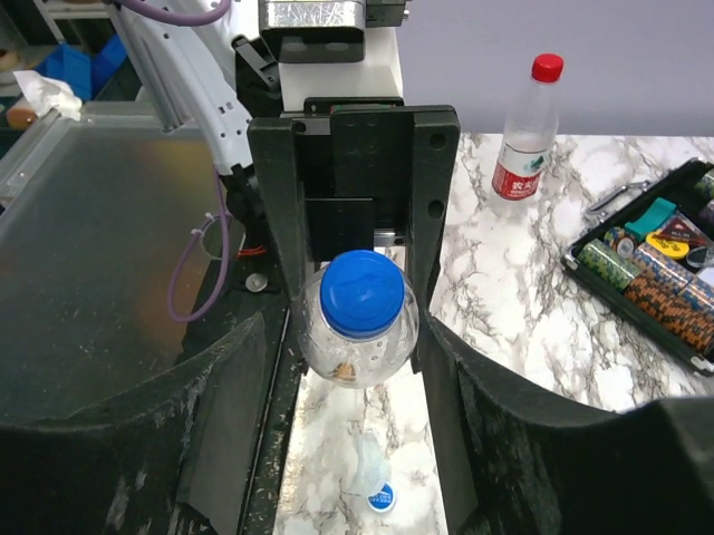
How far is it, along the gripper's heading, from the fingertips to the blue cap located at (363,283), in centimetres? Round it. Answer in a sentence. For the fingertips to be even with the blue cap located at (363,283), the arm must advance 1cm.
